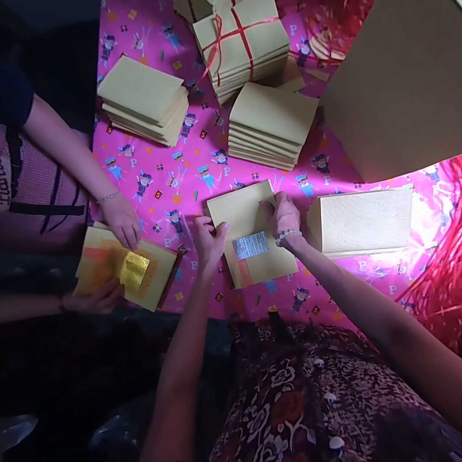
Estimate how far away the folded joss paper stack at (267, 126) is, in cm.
51.0
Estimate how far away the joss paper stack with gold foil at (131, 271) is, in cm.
55.6
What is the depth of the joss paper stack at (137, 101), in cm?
53.3
